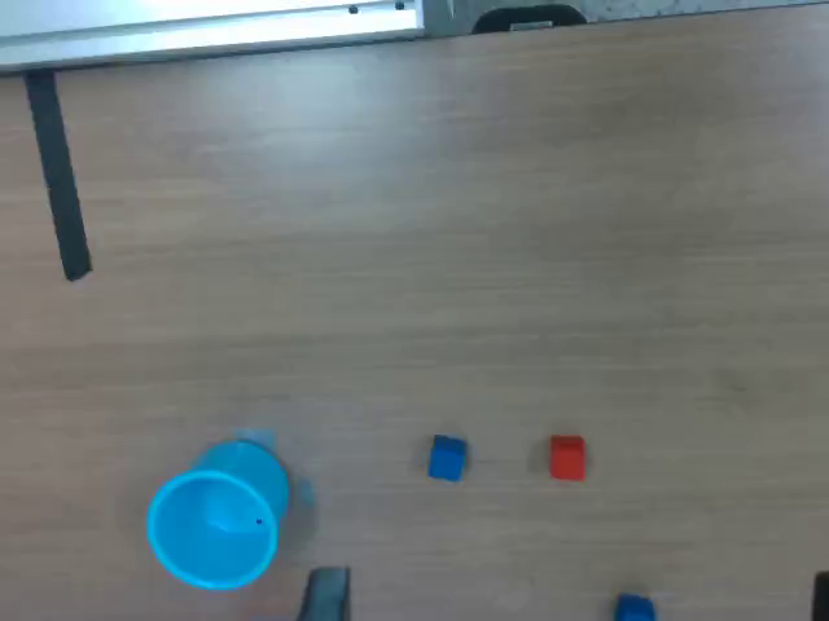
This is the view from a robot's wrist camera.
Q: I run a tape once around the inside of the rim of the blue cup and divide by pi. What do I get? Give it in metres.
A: 0.092
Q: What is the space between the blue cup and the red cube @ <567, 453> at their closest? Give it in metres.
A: 0.205
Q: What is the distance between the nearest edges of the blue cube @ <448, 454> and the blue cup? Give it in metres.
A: 0.112
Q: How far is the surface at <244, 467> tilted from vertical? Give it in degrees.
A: 7
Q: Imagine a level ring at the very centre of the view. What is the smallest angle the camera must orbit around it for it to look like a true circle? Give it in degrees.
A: 16
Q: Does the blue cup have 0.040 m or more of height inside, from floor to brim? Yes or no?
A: yes
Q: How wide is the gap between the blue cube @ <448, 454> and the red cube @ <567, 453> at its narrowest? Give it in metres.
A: 0.064
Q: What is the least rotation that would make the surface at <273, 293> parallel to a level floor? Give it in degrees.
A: 0
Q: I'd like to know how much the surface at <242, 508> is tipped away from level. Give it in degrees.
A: 0
